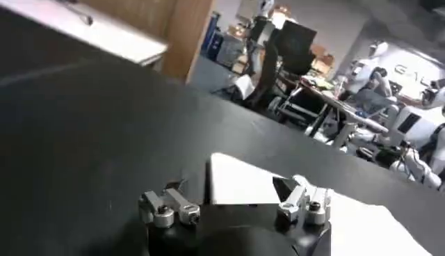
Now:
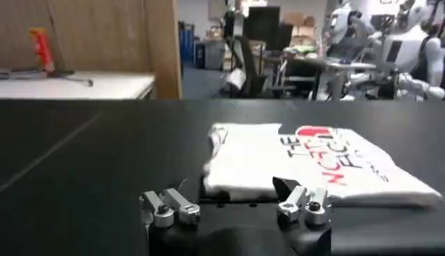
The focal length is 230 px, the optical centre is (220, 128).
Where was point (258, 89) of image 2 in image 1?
[265, 104]
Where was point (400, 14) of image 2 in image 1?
[428, 90]
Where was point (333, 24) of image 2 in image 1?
[356, 71]
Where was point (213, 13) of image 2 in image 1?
[242, 11]
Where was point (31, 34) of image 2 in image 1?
out of view
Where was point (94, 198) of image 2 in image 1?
out of view
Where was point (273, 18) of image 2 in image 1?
[306, 41]
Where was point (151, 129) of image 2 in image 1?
[143, 114]
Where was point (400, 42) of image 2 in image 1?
[418, 117]
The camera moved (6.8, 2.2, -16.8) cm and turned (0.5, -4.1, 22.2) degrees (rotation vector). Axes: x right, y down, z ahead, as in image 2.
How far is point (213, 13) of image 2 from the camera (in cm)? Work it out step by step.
In image 1: (242, 11)
Lens distortion: small
Corrected for the turn = (242, 11) rotated by (-0.5, 4.1, -22.2) degrees = (213, 10)
Shift in y = 10 − 13 = -3 px, too small to triangulate
Depth ≈ 629.5 cm
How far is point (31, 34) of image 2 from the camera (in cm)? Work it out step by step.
In image 1: out of view, so can't triangulate
Depth ≈ 119.7 cm
